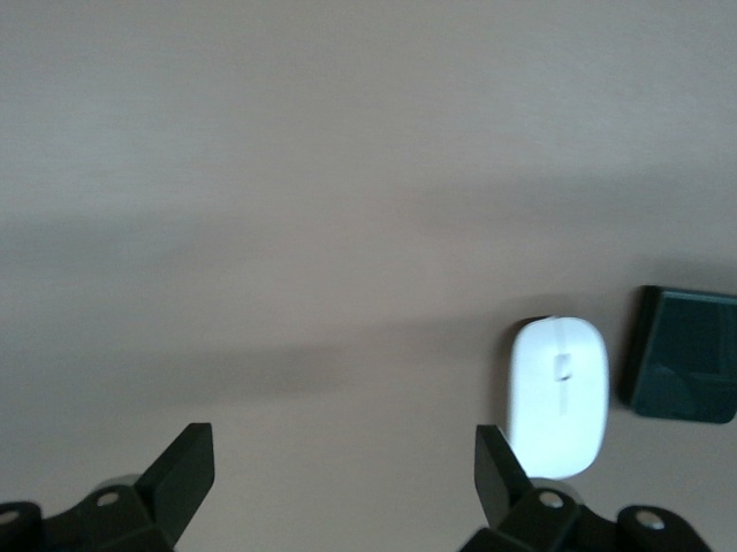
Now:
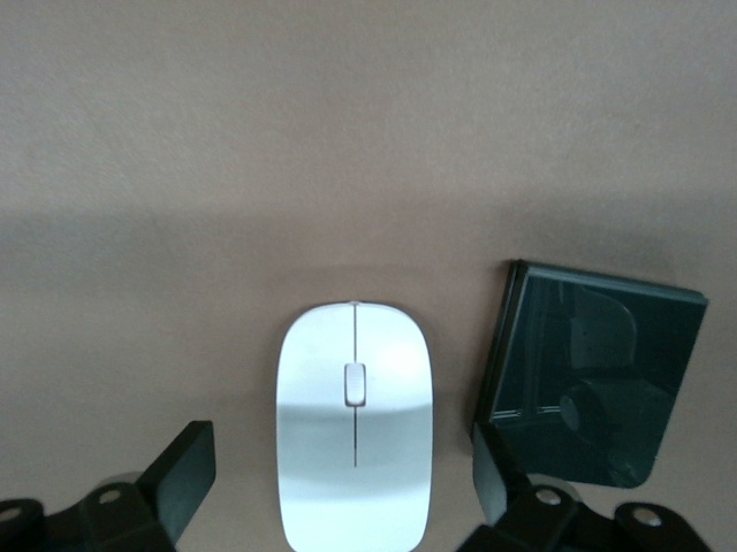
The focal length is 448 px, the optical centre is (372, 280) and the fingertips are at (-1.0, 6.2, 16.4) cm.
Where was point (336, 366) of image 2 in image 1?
[551, 356]
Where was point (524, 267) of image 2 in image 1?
[659, 290]
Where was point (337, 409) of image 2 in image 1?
[551, 382]
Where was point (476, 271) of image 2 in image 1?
[621, 293]
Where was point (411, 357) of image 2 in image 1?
[593, 350]
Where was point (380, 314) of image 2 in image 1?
[574, 324]
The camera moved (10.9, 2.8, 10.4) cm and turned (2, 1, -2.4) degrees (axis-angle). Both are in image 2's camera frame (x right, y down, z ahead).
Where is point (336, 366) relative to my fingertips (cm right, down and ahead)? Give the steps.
Match in image 1: (551, 356)
Lens distortion: small
With the camera's turn undone = (551, 356) rotated by (-2, -1, 2.4) degrees = (540, 379)
Shift in x = 540 − 336 = 204 px
Pixels from centre = 540 − 372 = 168 px
Depth = (focal length × move right − pixels from centre × move ahead) ÷ shift = (448 × 10.9 − 168 × 10.4) ÷ 204 = (4883.2 − 1747.2) ÷ 204 = 3136 ÷ 204 = 15.4 cm
Right of the camera = (x − centre x) × depth ÷ focal length = (336 − 372) × 15.4 ÷ 448 = -1.2 cm
Down from the camera = (y − centre y) × depth ÷ focal length = (366 − 280) × 15.4 ÷ 448 = 3.0 cm
From the fingertips = (right, down, depth) − fingertips = (-1.2, 3.0, 15.4) − (-1.0, 6.2, 16.4) = (-0.2, -3.2, -1.0) cm
Between the fingers? no
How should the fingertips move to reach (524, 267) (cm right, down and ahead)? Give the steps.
Match in image 1: (659, 290)
Lens distortion: small
With the camera's turn undone = (659, 290) rotated by (-2, -1, 2.4) degrees = (648, 317)
Shift in x = 648 − 524 = 124 px
Pixels from centre = 648 − 372 = 276 px
Depth = (focal length × move right − pixels from centre × move ahead) ÷ shift = (448 × 10.9 − 276 × 10.4) ÷ 124 = (4883.2 − 2870.4) ÷ 124 = 2012.8 ÷ 124 = 16.2 cm
Right of the camera = (x − centre x) × depth ÷ focal length = (524 − 372) × 16.2 ÷ 448 = 5.5 cm
Down from the camera = (y − centre y) × depth ÷ focal length = (267 − 280) × 16.2 ÷ 448 = -0.5 cm
From the fingertips = (right, down, depth) − fingertips = (5.5, -0.5, 16.2) − (-1.0, 6.2, 16.4) = (6.5, -6.7, -0.2) cm
Between the fingers? no
